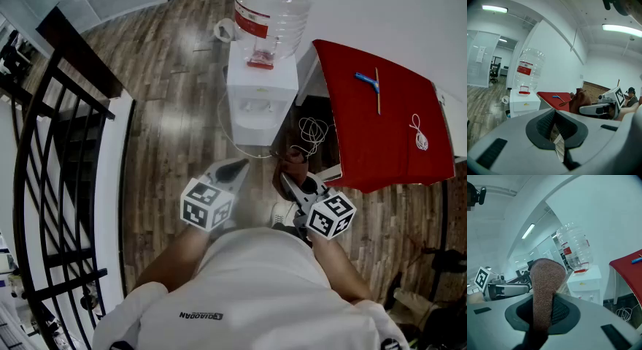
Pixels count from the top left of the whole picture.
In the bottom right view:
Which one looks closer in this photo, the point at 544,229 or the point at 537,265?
the point at 537,265

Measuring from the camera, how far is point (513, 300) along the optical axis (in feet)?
0.17

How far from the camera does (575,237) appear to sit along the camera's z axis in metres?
0.42

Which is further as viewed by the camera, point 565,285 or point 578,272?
point 565,285

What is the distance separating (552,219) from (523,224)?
2.20 meters

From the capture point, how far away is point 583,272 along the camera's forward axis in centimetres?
51.1

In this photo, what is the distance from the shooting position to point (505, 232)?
1716mm

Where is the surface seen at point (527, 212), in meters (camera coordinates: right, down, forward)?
(-0.545, -1.142, 0.945)

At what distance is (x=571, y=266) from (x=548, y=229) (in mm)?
3128

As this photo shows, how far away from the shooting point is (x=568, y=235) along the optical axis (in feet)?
1.41

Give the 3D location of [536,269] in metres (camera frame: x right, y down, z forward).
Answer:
(-0.028, 0.011, 0.085)

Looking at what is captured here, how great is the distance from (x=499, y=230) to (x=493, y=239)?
73.8cm

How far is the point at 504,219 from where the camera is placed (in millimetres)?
1499

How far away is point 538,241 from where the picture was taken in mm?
3490

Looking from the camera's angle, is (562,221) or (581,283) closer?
(581,283)

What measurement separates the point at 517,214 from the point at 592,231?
1.84m

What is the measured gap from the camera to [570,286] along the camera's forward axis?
0.51 metres

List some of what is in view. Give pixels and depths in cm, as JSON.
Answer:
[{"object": "cloth", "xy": [544, 287], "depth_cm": 7.0}, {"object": "dispenser", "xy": [585, 282], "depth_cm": 42.4}]
